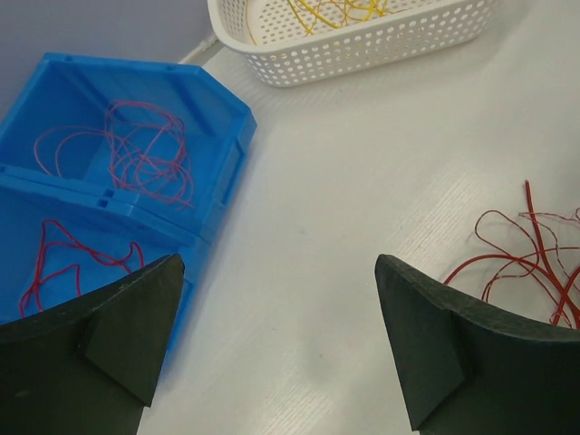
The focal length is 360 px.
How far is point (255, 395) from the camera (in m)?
0.330
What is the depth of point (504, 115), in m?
0.382
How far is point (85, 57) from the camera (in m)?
0.382
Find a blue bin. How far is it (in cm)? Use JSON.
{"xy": [71, 90], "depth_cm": 41.8}
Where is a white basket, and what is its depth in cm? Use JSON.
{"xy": [286, 58], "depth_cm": 38.6}
